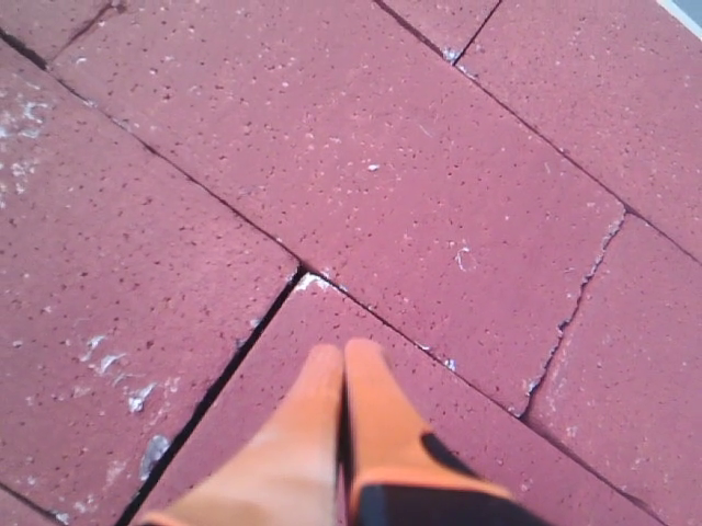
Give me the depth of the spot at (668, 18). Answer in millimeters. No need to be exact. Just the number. 299
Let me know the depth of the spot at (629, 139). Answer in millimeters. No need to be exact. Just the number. 274
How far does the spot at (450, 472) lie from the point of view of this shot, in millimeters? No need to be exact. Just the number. 71
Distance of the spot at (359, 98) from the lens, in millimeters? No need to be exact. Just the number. 239
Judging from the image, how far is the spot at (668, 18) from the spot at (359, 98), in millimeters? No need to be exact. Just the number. 190
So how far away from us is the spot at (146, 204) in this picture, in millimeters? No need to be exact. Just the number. 206
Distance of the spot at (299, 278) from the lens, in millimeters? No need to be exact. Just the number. 218
